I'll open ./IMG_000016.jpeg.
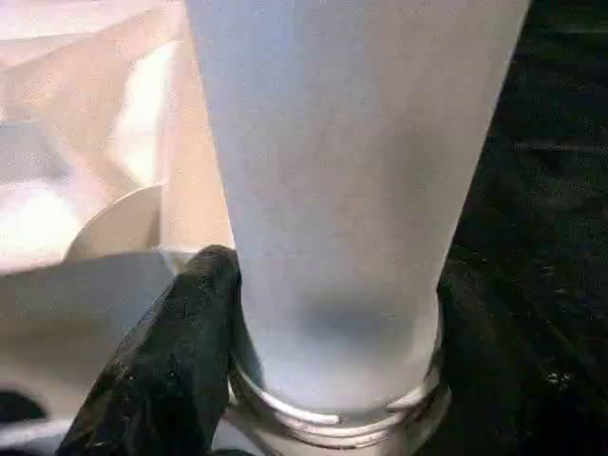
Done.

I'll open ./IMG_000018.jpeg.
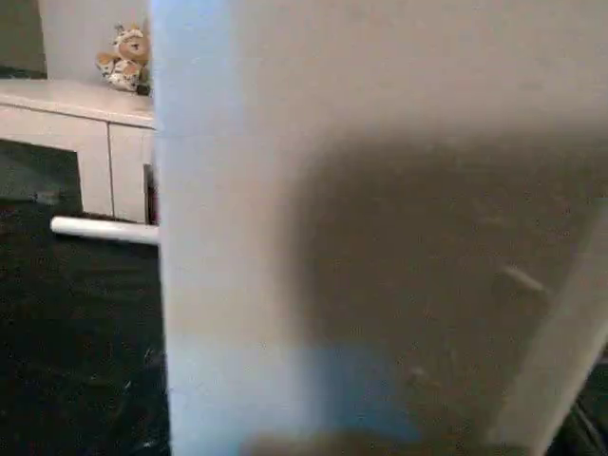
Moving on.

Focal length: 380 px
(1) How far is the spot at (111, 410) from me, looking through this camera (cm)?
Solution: 32.1 cm.
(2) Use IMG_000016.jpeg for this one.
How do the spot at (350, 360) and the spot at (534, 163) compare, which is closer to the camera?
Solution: The spot at (350, 360).
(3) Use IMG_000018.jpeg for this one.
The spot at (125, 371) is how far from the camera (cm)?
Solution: 36.1 cm.
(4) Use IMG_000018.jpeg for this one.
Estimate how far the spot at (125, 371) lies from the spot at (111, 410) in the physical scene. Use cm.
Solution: 4.5 cm.
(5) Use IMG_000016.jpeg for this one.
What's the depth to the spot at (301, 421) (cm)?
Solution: 8.3 cm.
